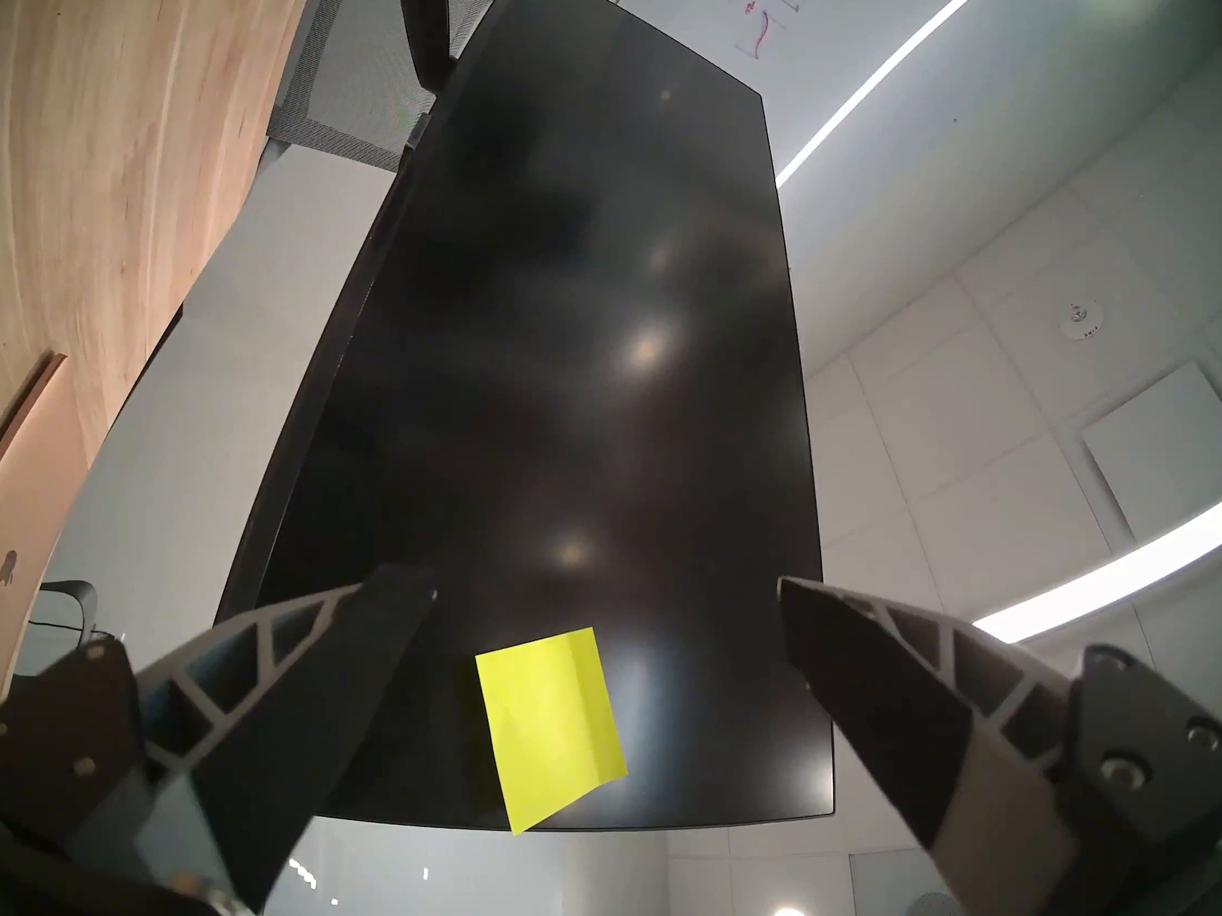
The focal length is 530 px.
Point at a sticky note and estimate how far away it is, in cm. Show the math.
Location: (545, 688)
Endpoints: (531, 642), (569, 802)
Span in pixels = √((569 - 531)² + (802 - 642)²) = 164 px
Real span ≈ 7.6 cm
Distance from the camera = focal length × real span / span in pixels = 530 × 7.6 / 164 = 24.6 cm
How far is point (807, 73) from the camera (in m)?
1.652
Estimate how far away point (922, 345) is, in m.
2.239
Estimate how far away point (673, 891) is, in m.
2.262
